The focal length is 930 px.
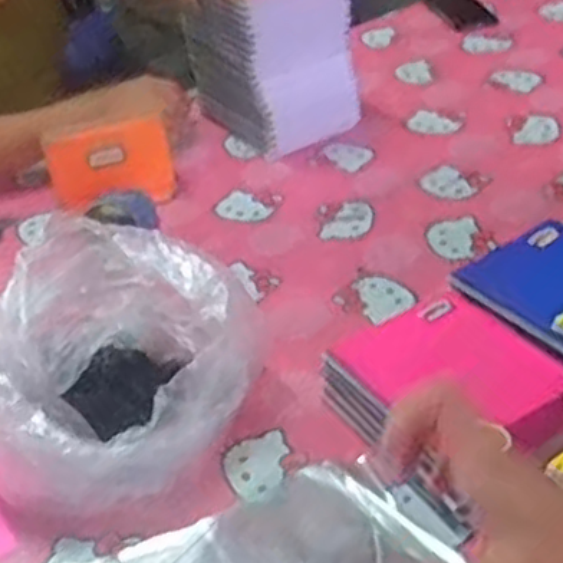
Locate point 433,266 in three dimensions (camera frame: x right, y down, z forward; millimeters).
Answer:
(172, -18, 1074)

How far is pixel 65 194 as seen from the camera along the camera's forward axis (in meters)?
1.232

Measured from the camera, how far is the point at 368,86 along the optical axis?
1.447 metres

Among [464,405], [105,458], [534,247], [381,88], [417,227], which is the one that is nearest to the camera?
[464,405]

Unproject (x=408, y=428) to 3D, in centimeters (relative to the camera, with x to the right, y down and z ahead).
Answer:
(6.2, 7.2, 47.0)

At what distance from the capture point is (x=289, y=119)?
126.5 cm

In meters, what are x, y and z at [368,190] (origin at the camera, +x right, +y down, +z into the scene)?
(0.112, -0.119, 1.209)

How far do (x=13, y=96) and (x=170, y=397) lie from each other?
0.895m

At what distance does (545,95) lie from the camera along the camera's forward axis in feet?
4.565

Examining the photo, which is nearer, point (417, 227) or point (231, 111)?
point (417, 227)

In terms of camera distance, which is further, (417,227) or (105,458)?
(417,227)

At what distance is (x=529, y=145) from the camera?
128.0 cm

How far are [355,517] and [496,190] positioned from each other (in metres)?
0.545

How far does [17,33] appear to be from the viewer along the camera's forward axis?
4.853ft

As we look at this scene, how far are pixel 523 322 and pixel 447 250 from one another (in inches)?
8.61

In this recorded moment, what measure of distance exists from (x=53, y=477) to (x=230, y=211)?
0.531 meters

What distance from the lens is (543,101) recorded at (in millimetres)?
1380

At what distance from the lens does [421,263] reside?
42.60 inches

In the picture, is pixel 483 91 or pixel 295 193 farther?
pixel 483 91

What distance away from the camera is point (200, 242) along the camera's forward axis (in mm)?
1158

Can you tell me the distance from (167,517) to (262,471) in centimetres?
9.3

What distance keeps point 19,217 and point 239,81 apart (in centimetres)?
35.9

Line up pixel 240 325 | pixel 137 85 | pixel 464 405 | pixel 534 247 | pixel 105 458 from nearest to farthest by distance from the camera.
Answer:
1. pixel 464 405
2. pixel 105 458
3. pixel 240 325
4. pixel 534 247
5. pixel 137 85
